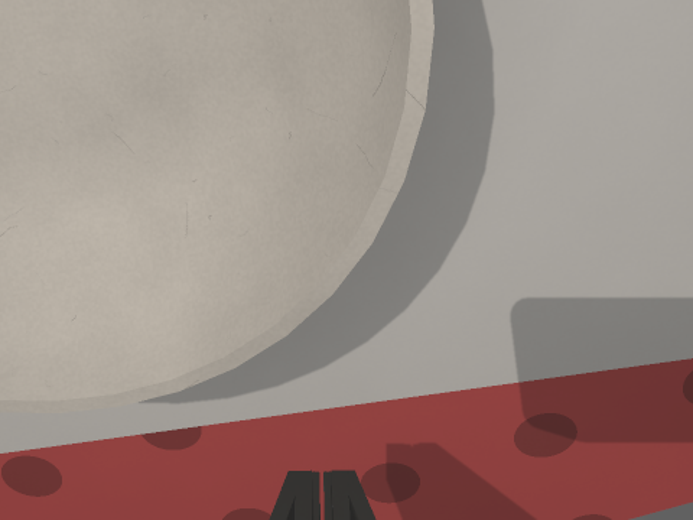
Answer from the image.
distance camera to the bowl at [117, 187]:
15 centimeters.
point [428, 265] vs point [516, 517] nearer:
Point [428, 265].
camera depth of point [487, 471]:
20 centimeters.
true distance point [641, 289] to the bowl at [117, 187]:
11 centimeters.
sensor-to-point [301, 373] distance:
18 centimeters.
